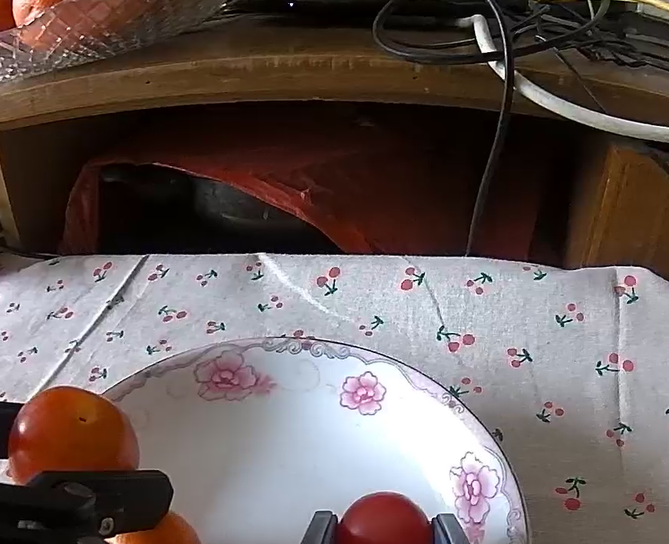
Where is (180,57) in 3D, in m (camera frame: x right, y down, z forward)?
(-0.085, -0.122, 0.296)

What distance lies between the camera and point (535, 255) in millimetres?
417

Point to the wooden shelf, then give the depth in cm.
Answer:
(222, 67), 27.9 cm

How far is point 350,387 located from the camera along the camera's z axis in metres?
0.228

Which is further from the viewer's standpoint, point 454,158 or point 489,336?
point 454,158

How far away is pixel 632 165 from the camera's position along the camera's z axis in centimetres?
25.7

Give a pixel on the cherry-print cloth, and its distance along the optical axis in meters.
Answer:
[644,367], 0.241 meters

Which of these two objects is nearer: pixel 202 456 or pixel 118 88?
pixel 202 456

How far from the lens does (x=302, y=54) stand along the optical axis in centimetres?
27.4

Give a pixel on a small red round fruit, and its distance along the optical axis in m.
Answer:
(383, 541), 0.124 m

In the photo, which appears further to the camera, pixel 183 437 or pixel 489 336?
pixel 489 336

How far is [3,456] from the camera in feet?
0.511

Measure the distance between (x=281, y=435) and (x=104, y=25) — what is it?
0.240 m

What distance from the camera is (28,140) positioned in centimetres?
38.6

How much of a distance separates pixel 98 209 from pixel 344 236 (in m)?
0.201

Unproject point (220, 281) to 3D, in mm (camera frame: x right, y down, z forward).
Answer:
(-67, 4, 336)

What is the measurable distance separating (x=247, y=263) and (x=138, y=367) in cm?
9.5

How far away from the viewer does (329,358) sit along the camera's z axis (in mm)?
233

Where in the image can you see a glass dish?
(69, 34)

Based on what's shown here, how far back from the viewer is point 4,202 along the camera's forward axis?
38.7 centimetres

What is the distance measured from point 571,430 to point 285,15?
32.7cm
